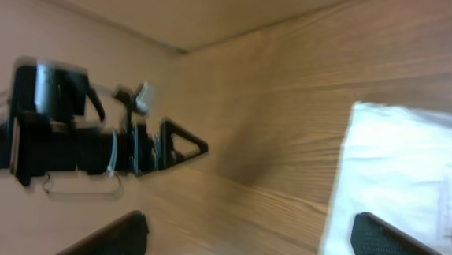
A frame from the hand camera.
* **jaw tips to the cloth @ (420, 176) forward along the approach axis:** 19 centimeters
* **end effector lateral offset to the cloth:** right by 21 centimeters
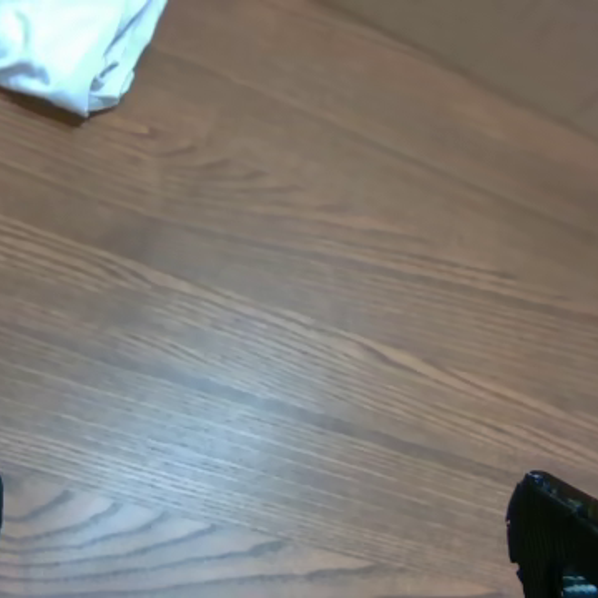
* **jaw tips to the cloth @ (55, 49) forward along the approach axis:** 36 centimeters
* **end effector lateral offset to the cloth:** left by 15 centimeters
